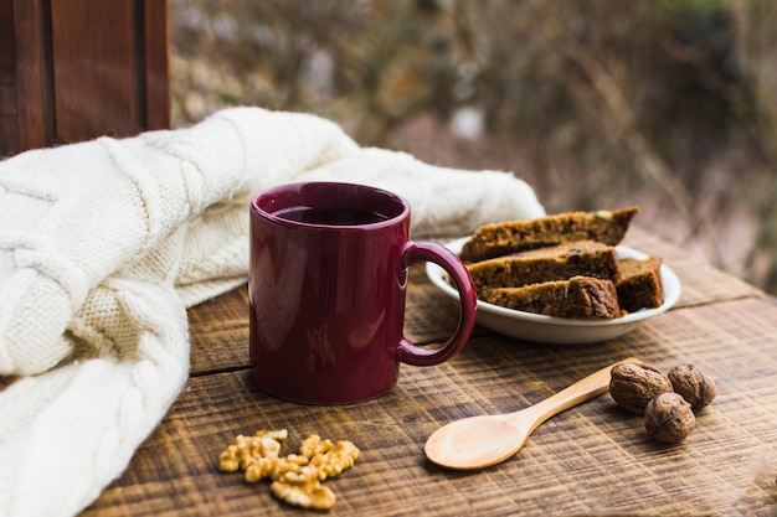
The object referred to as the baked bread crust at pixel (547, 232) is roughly 114 mm long.
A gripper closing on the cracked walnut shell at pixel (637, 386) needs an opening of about 33 mm.
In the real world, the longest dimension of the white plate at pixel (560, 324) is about 138 mm.
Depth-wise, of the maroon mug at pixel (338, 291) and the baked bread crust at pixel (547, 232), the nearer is the maroon mug.
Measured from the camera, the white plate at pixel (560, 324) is 776 mm away.
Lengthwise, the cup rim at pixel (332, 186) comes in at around 87 mm.
